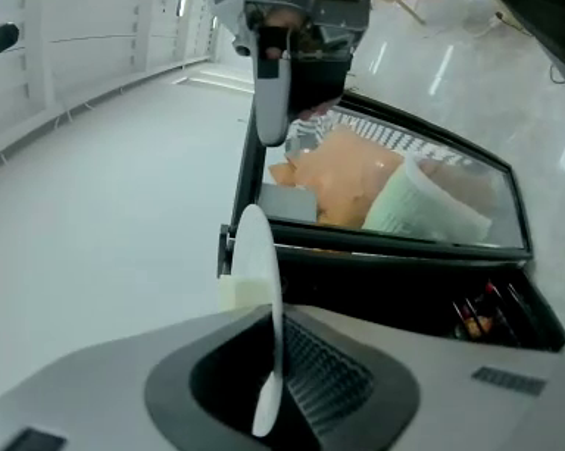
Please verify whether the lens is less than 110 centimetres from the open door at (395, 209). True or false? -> True
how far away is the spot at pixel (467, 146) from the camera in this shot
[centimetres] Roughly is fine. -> Around 57 centimetres
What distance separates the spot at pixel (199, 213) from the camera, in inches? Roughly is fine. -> Around 44 inches
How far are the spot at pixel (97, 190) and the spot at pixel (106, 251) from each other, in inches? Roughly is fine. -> Around 18 inches
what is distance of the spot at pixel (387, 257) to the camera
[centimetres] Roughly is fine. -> Around 43 centimetres
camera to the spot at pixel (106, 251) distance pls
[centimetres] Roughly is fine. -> Around 79 centimetres
